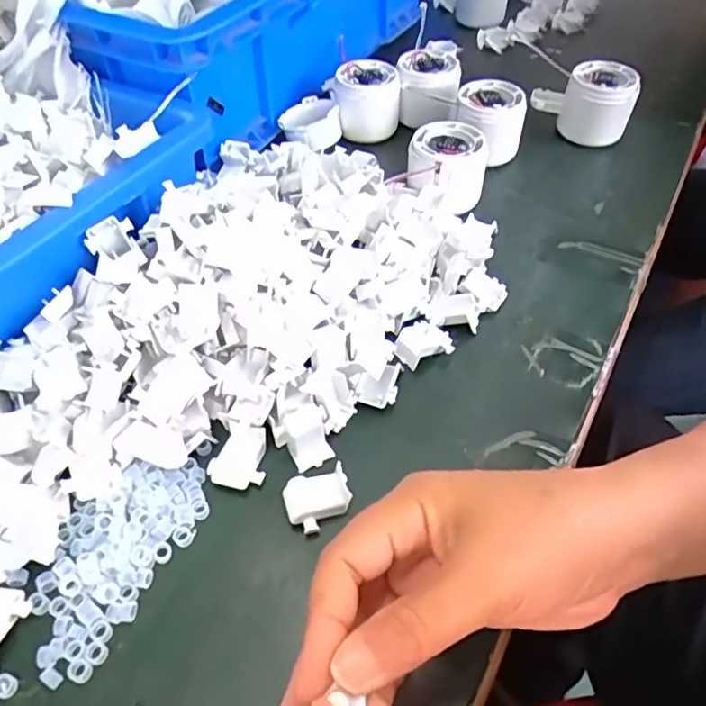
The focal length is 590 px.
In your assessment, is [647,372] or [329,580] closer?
[329,580]

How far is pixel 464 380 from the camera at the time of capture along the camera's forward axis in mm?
351

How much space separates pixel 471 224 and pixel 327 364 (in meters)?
0.163

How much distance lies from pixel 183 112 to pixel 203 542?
0.286m

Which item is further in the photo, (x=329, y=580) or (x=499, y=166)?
(x=499, y=166)

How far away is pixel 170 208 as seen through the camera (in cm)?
35.0

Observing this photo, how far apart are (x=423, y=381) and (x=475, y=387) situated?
0.031m

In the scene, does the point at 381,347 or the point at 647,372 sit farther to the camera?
the point at 647,372

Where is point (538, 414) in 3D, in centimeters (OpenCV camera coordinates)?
(10.6, 3.5, 33.5)

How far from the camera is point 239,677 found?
25.4 cm

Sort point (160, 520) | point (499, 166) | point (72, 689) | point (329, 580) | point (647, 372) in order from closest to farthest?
point (329, 580) → point (72, 689) → point (160, 520) → point (499, 166) → point (647, 372)

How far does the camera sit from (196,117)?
0.394 metres

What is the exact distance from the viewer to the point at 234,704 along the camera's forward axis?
247mm

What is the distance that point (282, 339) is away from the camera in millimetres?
334

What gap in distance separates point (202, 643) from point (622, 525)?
7.33 inches

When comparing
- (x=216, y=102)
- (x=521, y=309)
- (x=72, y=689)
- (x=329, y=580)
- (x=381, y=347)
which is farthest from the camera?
(x=216, y=102)

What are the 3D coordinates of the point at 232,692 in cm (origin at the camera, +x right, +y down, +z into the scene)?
(-5.1, 14.5, 25.0)

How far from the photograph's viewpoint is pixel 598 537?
21.5 centimetres

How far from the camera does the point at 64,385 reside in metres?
0.322

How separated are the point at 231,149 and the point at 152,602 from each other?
0.342 metres

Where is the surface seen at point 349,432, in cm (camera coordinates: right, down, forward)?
(-0.2, 4.5, 33.1)

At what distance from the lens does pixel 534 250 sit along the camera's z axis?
433 mm

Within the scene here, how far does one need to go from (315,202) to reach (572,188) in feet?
0.714
